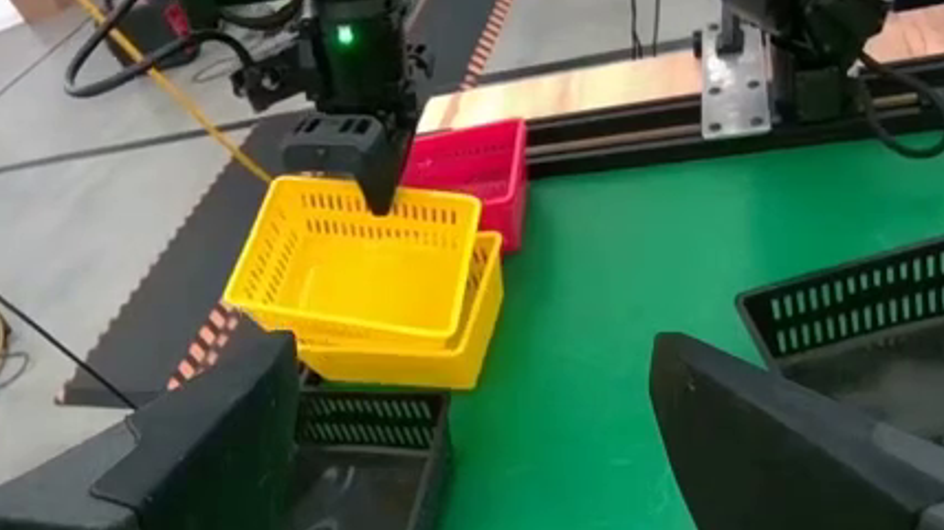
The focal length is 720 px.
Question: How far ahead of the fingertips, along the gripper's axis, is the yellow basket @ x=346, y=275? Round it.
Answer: approx. 41 cm

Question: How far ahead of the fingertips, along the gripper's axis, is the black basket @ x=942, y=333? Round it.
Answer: approx. 26 cm

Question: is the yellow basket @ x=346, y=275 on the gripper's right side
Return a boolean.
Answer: false

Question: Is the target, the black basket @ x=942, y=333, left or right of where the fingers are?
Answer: right

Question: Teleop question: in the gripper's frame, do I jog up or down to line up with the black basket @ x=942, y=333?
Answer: down

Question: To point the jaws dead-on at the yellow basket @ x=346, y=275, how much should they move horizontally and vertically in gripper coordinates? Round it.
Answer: left by 6 cm / down by 15 cm

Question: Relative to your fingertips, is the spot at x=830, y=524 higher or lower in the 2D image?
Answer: lower

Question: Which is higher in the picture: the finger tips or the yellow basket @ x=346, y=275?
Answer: the yellow basket @ x=346, y=275

